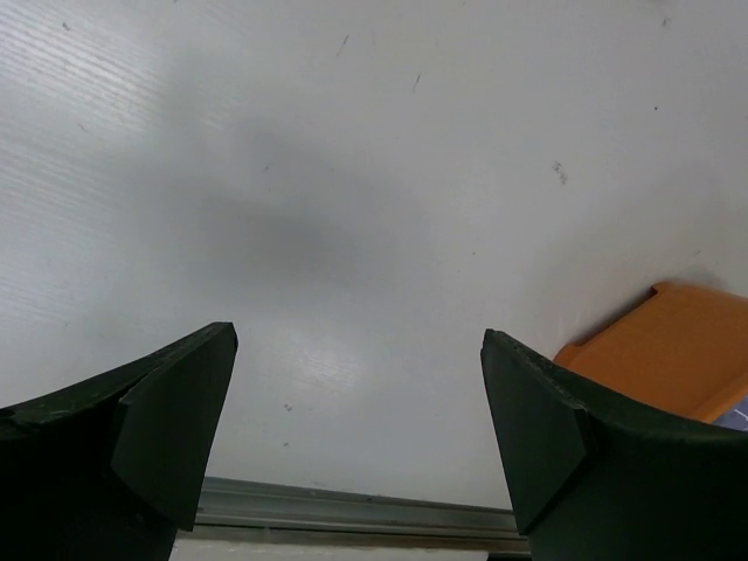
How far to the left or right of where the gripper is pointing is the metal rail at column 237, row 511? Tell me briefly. 126 mm to the left, roughly.
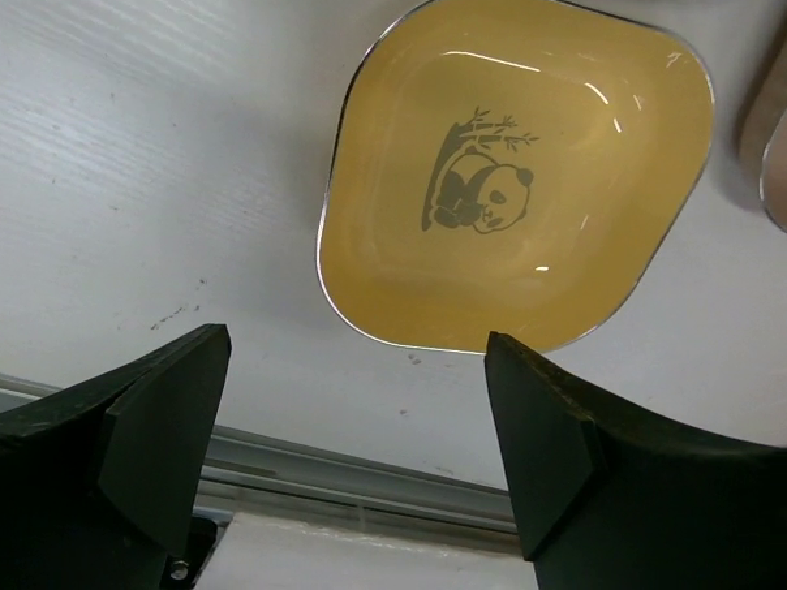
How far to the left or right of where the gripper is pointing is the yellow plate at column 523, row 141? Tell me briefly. 68 mm to the right, roughly.
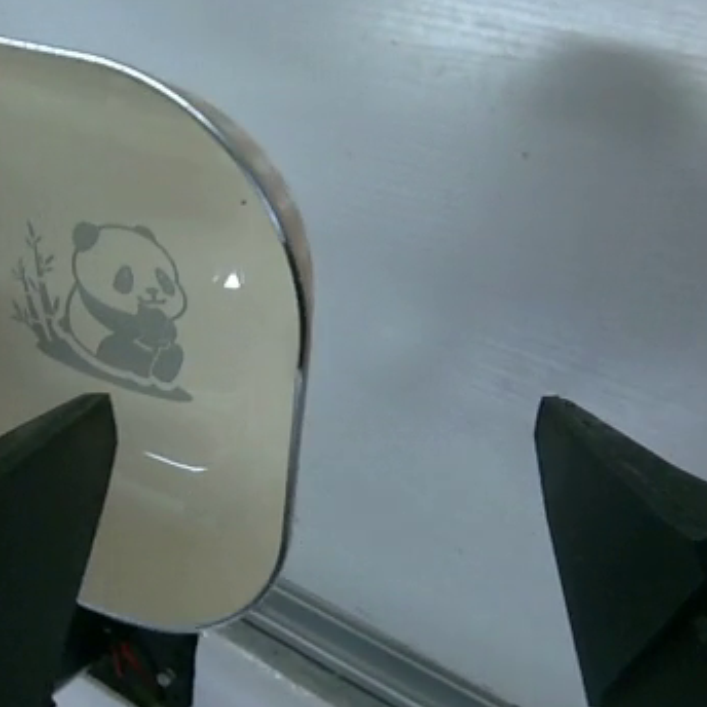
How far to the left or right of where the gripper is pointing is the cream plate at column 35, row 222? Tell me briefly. 76 mm to the left, roughly.
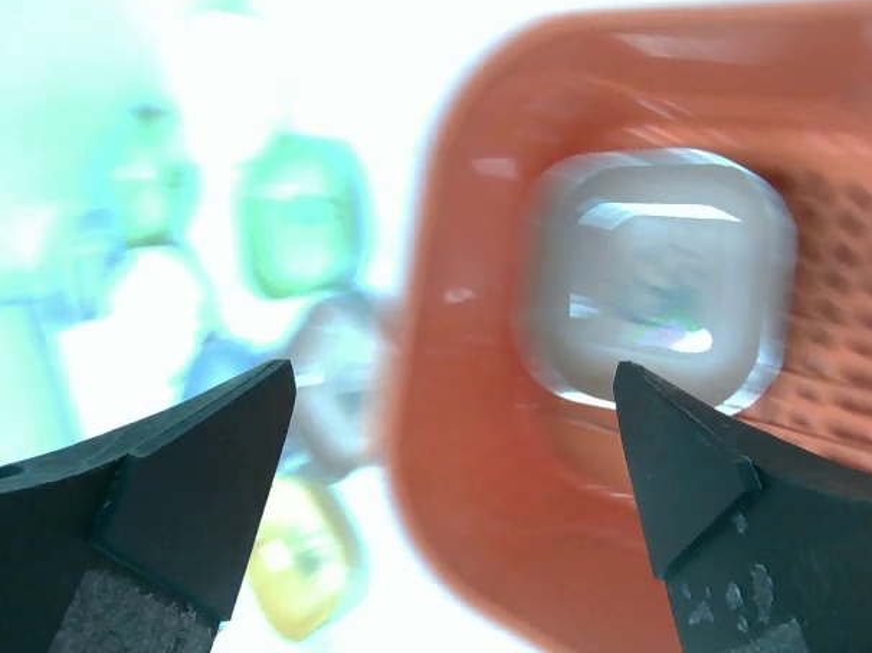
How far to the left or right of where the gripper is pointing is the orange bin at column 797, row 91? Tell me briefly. 157 mm to the right, roughly.
